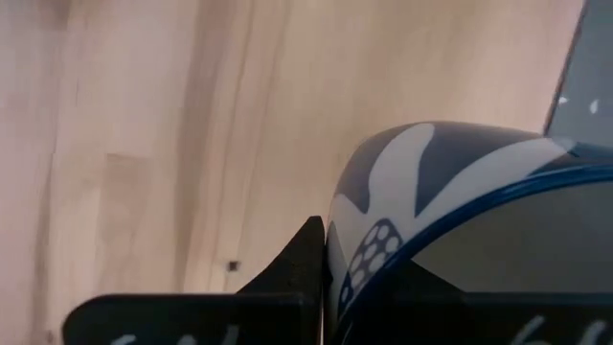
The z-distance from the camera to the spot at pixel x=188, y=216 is 0.329 metres.
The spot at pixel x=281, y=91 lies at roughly 0.185 metres from the camera.
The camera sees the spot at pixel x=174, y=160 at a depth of 0.318 metres.
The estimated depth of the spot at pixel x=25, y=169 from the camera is 0.295 metres.
